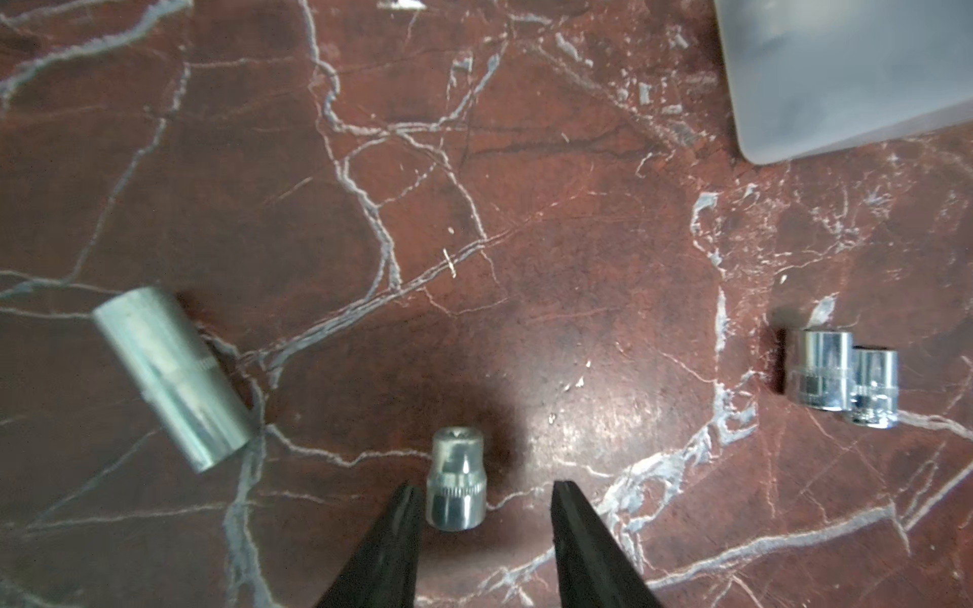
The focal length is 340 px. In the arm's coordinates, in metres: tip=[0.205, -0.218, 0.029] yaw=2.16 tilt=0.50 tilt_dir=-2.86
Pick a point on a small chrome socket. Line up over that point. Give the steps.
Small chrome socket: at (455, 479)
Where the gripper would land: (482, 486)
Error right in the image ≈ -0.008 m
Error up in the image ≈ 0.002 m
Image right, in the arm's axes = (cos(yaw), sin(yaw)) = (cos(2.16), sin(2.16)) = (-0.556, 0.831)
Image up, in the arm's axes = (-sin(yaw), cos(yaw)) = (-0.831, -0.556)
Move = error right × image right + error up × image up = -0.008 × (-0.556, 0.831) + 0.002 × (-0.831, -0.556) = (0.003, -0.008) m
Goal = tip + move = (0.205, -0.218) + (0.003, -0.008) = (0.208, -0.226) m
Distance to move = √(0.003² + (-0.008)²) = 0.009 m
Lined up already (within 0.02 m)? 0.009 < 0.02, so yes
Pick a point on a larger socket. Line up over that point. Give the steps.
Larger socket: at (171, 376)
Where the gripper would land: (482, 486)
Error right in the image ≈ -0.082 m
Error up in the image ≈ 0.032 m
Image right, in the arm's axes = (cos(yaw), sin(yaw)) = (cos(2.16), sin(2.16)) = (-0.556, 0.831)
Image up, in the arm's axes = (-sin(yaw), cos(yaw)) = (-0.831, -0.556)
Move = error right × image right + error up × image up = -0.082 × (-0.556, 0.831) + 0.032 × (-0.831, -0.556) = (0.019, -0.086) m
Goal = tip + move = (0.205, -0.218) + (0.019, -0.086) = (0.224, -0.304) m
Distance to move = √(0.019² + (-0.086)²) = 0.088 m
Lined up already (within 0.02 m)? 0.088 ≥ 0.02, so no
